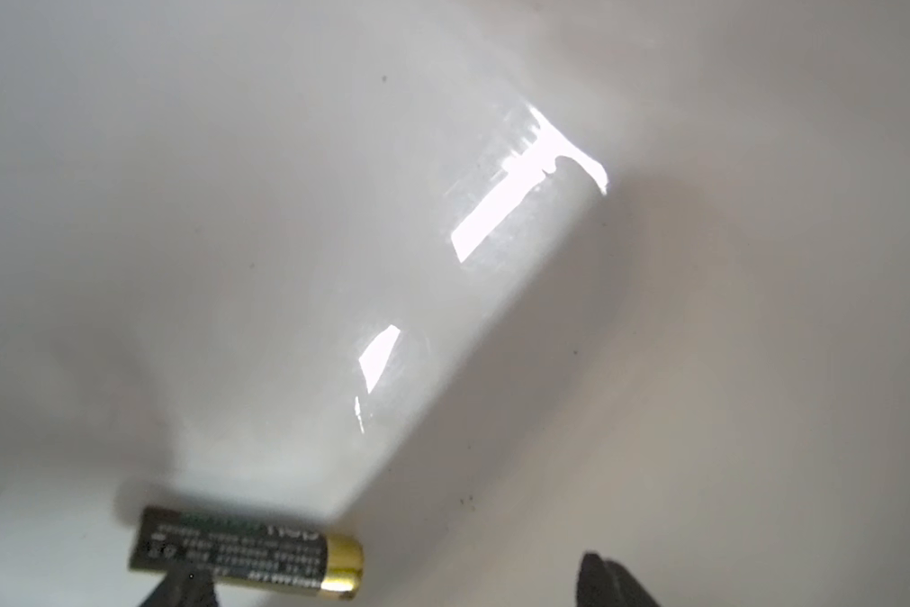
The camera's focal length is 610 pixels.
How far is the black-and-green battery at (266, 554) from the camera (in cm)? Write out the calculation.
Real size ≈ 4.6 cm
Edge pixels: (138, 536), (362, 568)
Size in the image = √((362 - 138)² + (568 - 536)²) = 226 px
Distance = focal length · real size / size in the image = 610 · 4.6 / 226 = 12.4 cm
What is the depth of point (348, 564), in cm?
12.9
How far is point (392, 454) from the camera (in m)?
0.12
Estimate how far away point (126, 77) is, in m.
0.08
